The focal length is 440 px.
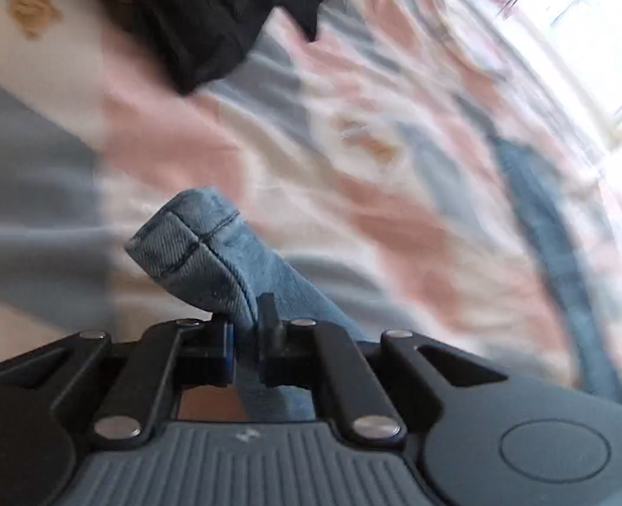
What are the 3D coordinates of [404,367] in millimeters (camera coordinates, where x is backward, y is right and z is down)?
(-85, 19, 23)

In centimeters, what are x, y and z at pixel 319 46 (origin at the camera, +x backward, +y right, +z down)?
(-43.2, 1.4, -21.8)

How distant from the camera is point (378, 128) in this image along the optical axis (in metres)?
0.435

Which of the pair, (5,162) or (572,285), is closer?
(5,162)

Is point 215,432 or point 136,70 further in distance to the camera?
point 136,70

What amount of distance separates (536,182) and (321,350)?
27.94 inches

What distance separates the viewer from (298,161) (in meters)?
0.336

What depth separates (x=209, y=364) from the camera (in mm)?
96

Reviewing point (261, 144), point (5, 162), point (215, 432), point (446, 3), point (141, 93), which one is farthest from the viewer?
point (446, 3)

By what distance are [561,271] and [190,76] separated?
0.596 meters

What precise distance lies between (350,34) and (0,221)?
457 mm

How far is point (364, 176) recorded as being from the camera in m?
0.387

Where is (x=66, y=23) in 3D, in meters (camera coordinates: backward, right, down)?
(-0.209, -0.146, -0.137)

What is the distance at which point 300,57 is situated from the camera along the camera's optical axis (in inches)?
15.69

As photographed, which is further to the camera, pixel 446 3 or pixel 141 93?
pixel 446 3

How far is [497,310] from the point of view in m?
0.458

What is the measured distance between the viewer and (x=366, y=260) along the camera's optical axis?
1.107 feet

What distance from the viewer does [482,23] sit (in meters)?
0.894

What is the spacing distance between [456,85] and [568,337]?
1.350ft

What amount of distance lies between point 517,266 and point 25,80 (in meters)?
0.549

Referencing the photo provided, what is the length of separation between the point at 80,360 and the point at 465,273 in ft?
1.367

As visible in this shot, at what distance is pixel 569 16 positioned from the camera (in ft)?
6.418

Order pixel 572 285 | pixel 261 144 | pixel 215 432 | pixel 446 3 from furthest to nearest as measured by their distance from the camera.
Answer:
pixel 446 3, pixel 572 285, pixel 261 144, pixel 215 432
